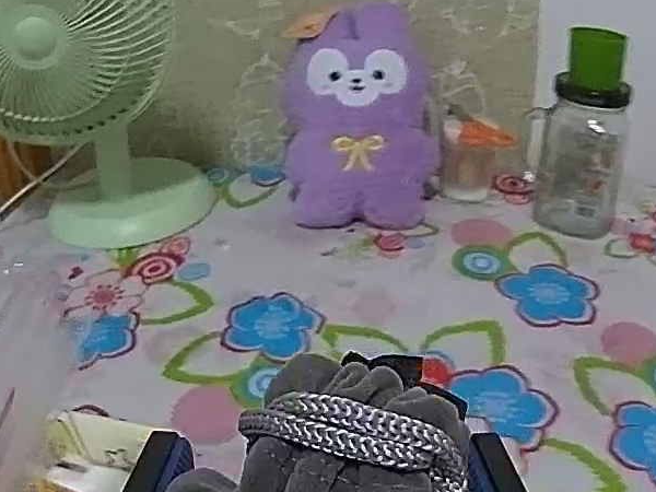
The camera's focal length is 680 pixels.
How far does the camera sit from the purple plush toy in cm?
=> 58 centimeters
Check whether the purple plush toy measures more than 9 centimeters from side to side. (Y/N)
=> Y
